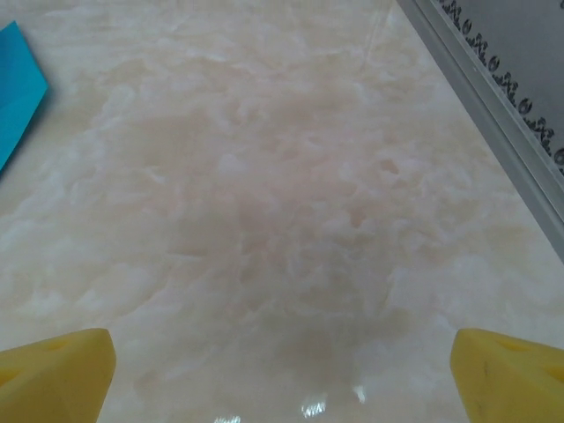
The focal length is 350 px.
how far forward must the claw go to be level with the paper plane near <18, 88>
Report lengths in inches. That'd be 7.5 inches.
Sideways and up-down adjustment to point the claw at the paper plane near <18, 88>? Report lengths in inches. Translate 7.4 inches left and 1.9 inches up.
